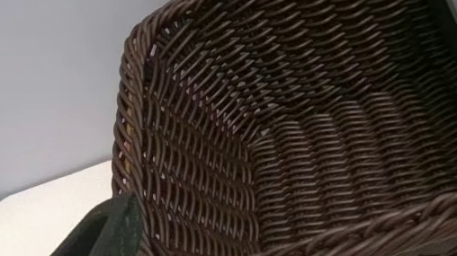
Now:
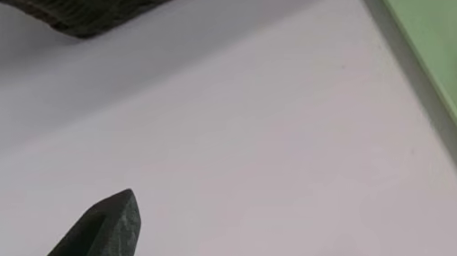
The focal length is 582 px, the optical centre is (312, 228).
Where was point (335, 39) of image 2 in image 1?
out of view
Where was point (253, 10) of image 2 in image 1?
out of view
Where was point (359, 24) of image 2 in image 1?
out of view
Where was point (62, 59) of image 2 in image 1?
out of view
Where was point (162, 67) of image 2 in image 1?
out of view
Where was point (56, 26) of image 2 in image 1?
out of view
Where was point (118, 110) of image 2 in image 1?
out of view
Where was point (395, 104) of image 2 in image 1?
out of view
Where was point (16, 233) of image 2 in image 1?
out of view
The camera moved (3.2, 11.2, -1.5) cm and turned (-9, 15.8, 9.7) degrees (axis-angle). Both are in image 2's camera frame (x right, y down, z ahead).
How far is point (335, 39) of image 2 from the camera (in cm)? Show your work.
In image 1: out of view, so can't triangulate
Depth by eye ~ 30.2 cm
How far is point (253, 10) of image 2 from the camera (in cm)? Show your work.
In image 1: out of view, so can't triangulate
Depth by eye ~ 31.8 cm
